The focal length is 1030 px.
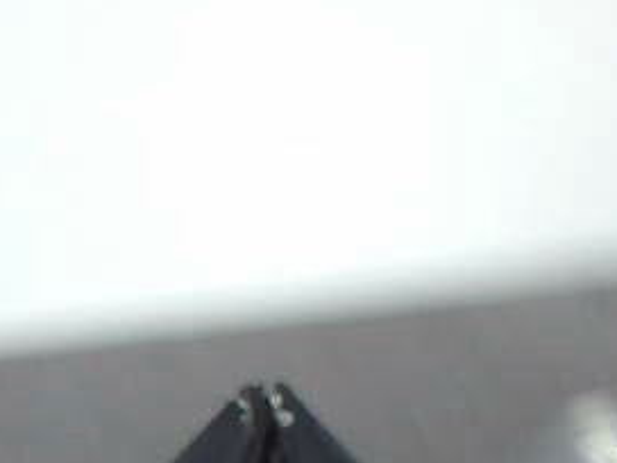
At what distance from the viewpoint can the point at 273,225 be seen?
2.860 ft

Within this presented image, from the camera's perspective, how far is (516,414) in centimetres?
72.2

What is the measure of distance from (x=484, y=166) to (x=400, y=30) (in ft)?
0.46

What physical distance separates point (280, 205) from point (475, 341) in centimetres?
19.5

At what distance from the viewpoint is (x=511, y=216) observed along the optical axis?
2.949 ft

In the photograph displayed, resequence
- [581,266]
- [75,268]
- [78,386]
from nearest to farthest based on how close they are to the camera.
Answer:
1. [78,386]
2. [75,268]
3. [581,266]

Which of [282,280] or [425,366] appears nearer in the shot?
[425,366]

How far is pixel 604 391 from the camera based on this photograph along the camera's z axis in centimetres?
74.8

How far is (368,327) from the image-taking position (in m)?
0.86

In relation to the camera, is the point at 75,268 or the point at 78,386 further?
the point at 75,268

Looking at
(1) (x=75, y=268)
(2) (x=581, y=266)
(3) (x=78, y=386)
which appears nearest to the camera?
(3) (x=78, y=386)

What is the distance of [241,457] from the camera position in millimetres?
108

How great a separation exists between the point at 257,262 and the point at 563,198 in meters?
0.27

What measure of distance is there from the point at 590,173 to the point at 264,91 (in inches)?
11.43

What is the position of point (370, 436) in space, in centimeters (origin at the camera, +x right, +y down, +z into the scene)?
(4.2, 13.9, 70.5)

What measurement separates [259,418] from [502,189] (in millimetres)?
789

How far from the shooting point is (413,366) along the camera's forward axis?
796 millimetres

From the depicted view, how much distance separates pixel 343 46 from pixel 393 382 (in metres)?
0.27

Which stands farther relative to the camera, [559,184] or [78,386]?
[559,184]

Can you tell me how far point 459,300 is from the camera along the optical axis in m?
0.90

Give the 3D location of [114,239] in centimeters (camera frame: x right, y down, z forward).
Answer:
(-16.2, 0.7, 85.3)

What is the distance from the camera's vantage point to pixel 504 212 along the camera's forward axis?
2.940 ft

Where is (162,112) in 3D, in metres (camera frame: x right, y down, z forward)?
(-0.118, -0.096, 0.820)
